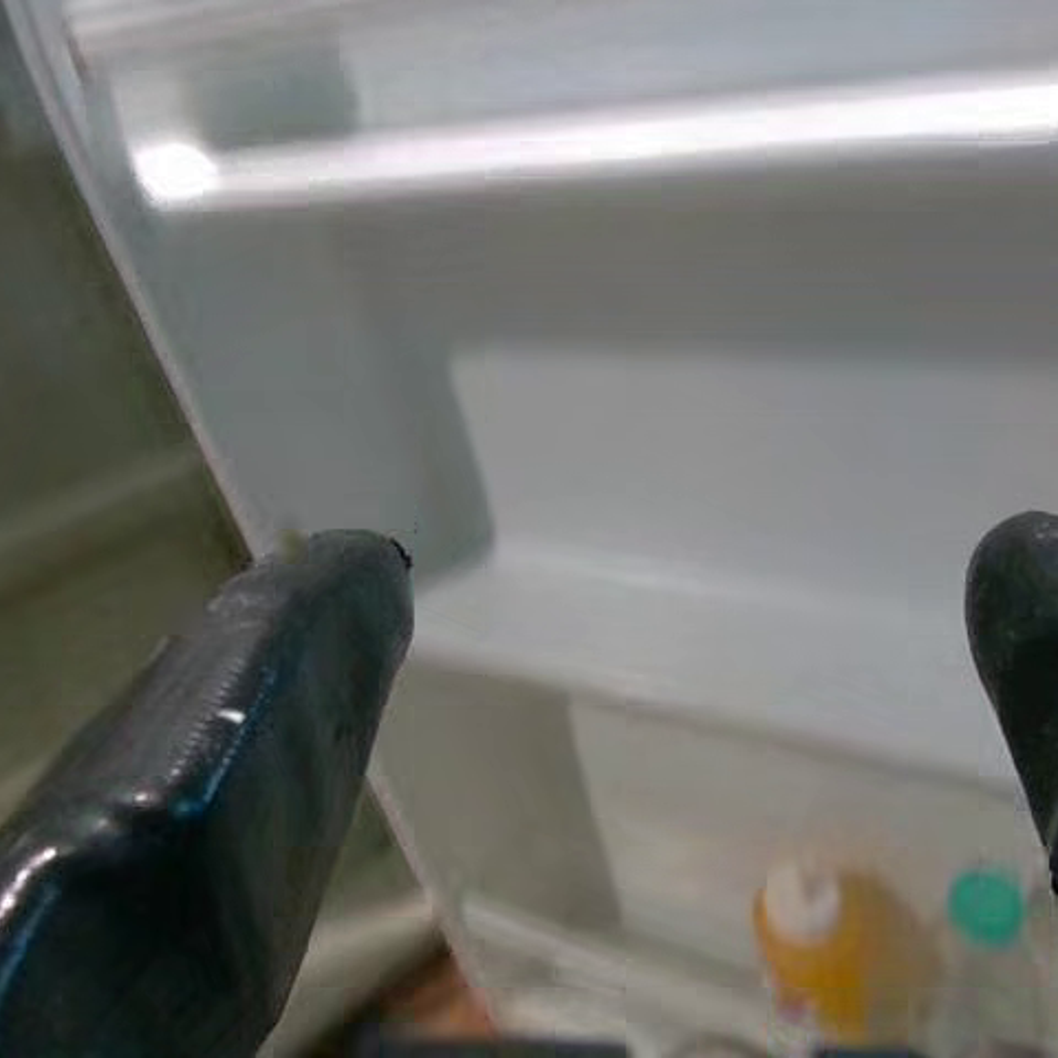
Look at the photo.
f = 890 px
estimated width of the white cap at column 799, row 891: 0.042 m.
